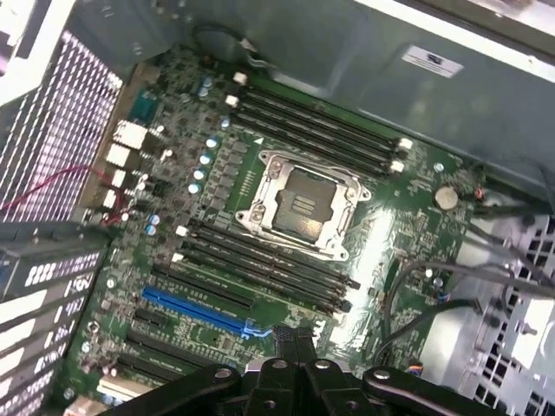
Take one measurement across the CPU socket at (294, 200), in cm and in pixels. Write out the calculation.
Physical size ≈ 8.4 cm
Edge pixels: (258, 187), (350, 221)
Size in the image = √((350 − 258)² + (221 − 187)²) = 98 px
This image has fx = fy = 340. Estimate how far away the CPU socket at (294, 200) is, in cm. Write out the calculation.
Distance from the camera = focal length × physical size ÷ size in the image = 340 × 8.4 ÷ 98 = 29.1 cm
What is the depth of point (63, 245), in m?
0.232
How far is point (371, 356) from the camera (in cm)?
29.5
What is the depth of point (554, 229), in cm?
29.6
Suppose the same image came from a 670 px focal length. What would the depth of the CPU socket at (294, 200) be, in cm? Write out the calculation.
Distance from the camera = focal length × physical size ÷ size in the image = 670 × 8.4 ÷ 98 = 57.4 cm
